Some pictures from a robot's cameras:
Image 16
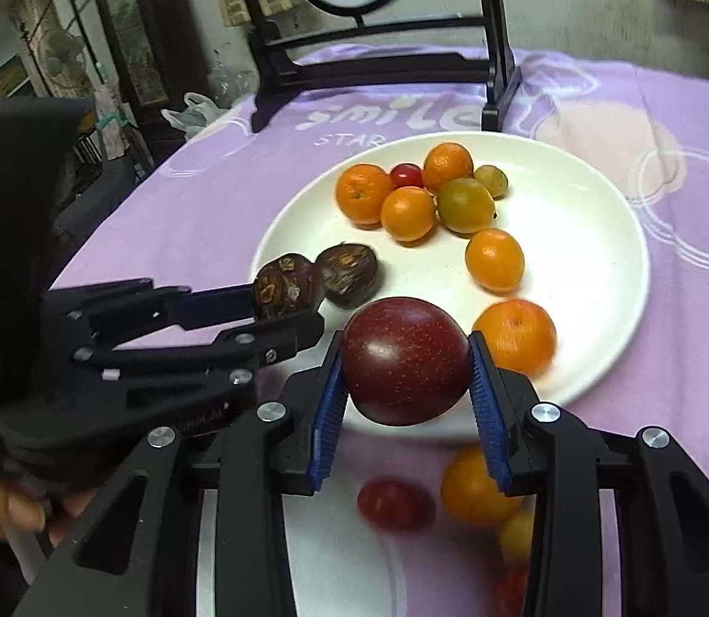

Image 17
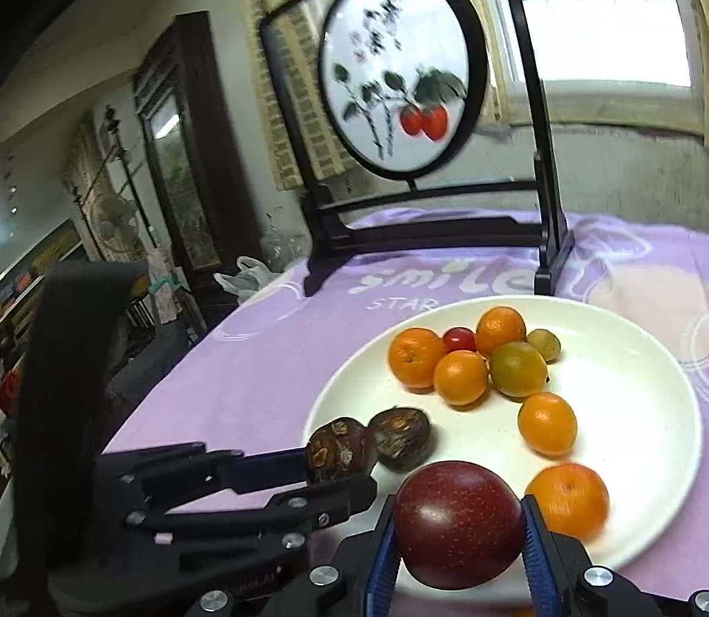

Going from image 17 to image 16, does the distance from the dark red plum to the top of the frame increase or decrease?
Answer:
decrease
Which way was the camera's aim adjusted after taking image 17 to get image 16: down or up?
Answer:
down
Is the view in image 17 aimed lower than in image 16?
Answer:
no
